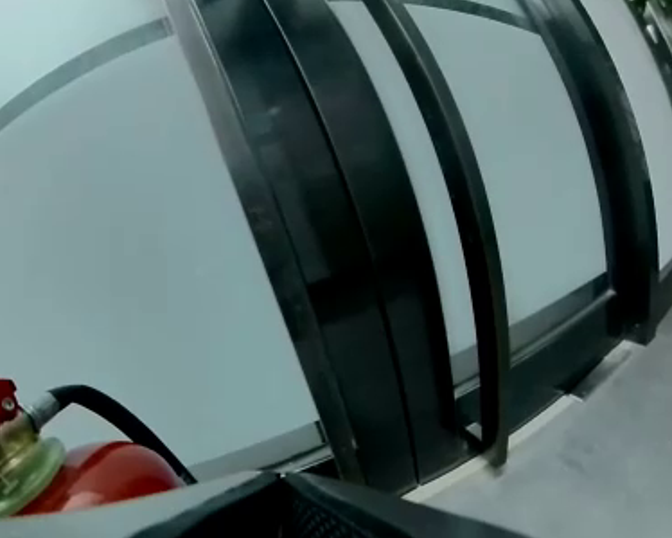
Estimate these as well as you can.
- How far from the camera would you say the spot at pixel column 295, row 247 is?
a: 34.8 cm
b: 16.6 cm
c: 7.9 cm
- a
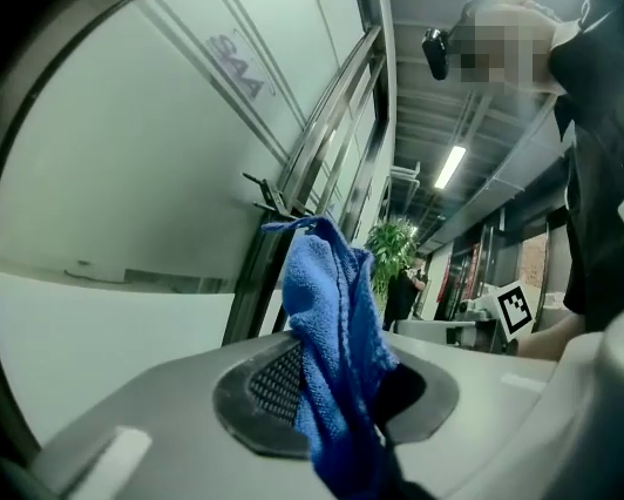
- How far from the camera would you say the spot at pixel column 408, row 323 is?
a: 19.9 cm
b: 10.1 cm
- a
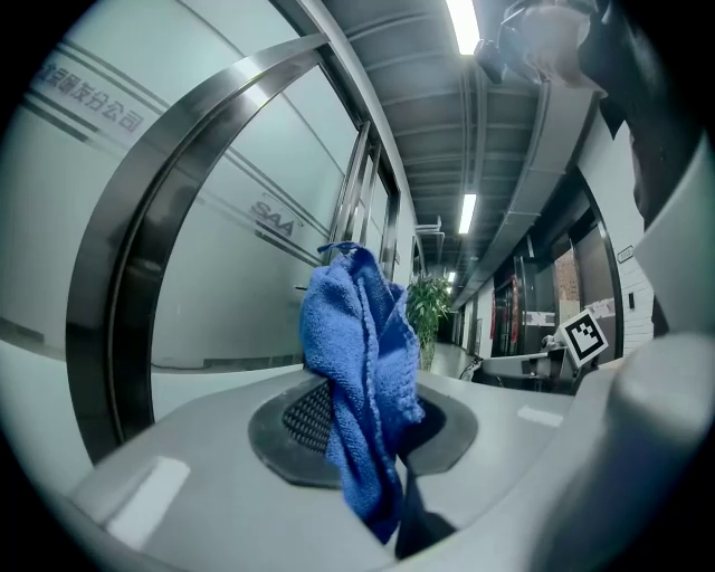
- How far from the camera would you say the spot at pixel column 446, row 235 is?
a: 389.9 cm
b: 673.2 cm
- a
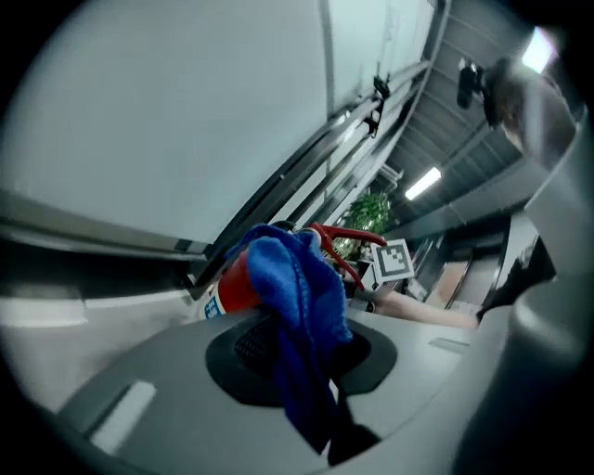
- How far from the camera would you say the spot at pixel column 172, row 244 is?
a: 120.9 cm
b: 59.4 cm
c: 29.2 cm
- c
